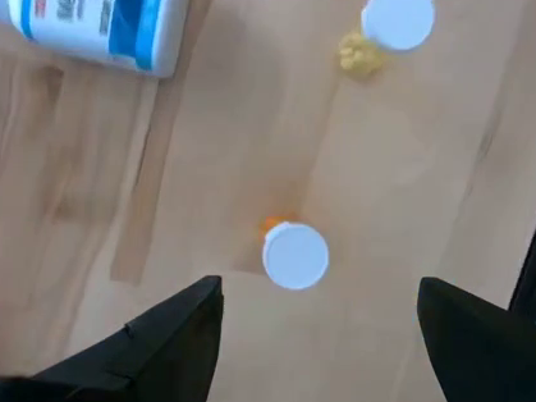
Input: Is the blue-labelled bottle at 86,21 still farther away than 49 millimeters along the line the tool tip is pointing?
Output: Yes
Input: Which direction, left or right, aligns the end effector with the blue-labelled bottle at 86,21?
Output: Left
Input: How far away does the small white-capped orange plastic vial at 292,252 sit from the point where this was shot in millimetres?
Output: 163 millimeters
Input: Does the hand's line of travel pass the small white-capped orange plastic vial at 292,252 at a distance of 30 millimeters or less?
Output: Yes
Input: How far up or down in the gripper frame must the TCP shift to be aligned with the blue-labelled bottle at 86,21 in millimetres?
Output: 76 millimeters up
